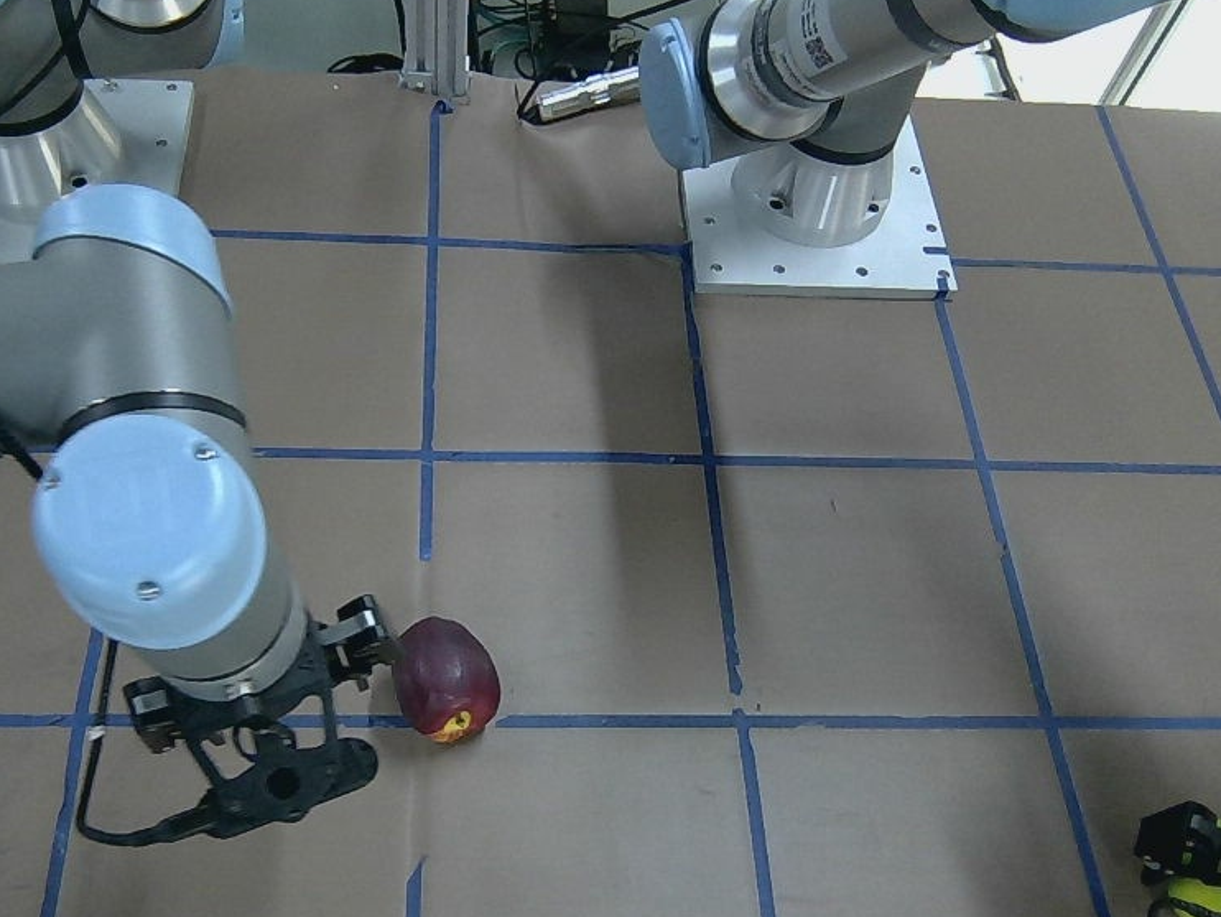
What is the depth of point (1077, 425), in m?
1.021
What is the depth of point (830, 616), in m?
0.912
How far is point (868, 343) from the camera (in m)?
1.051
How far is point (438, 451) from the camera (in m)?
0.974
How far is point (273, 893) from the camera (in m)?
0.787
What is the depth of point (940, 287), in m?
1.083
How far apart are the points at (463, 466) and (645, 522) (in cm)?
15.9
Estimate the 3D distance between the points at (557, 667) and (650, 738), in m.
0.088
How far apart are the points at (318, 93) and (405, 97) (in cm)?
9.3
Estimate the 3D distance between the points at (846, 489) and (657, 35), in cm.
40.2
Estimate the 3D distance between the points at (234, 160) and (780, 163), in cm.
53.1
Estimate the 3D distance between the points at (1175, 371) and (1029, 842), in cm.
49.7
